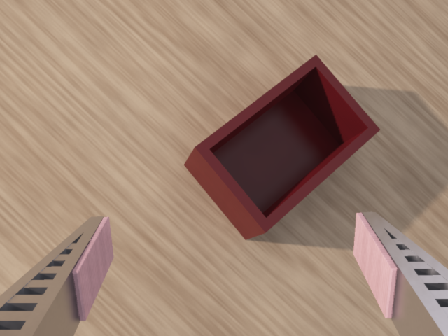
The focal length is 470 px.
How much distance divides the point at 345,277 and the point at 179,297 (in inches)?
4.75

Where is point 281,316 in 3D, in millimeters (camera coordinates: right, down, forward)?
(39, 102, 322)

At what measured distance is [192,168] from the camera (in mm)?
320

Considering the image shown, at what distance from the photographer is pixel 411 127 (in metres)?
0.39

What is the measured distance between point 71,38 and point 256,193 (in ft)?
0.57

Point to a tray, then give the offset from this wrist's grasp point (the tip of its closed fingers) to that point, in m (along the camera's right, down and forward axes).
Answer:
(280, 147), offset (0.039, -0.037, 0.195)

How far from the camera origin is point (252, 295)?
320 millimetres

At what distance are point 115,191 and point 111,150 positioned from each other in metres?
0.03

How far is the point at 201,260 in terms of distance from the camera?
0.32 metres

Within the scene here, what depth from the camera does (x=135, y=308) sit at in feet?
0.98

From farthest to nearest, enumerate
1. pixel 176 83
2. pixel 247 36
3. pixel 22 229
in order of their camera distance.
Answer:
1. pixel 247 36
2. pixel 176 83
3. pixel 22 229

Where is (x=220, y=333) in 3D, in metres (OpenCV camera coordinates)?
(-0.003, 0.109, 0.309)

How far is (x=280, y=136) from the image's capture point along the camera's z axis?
35.1 centimetres

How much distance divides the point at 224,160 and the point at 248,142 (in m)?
0.02

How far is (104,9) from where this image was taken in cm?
34.6

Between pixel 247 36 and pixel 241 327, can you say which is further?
pixel 247 36

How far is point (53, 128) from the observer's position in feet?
1.04

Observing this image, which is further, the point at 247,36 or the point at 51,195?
the point at 247,36
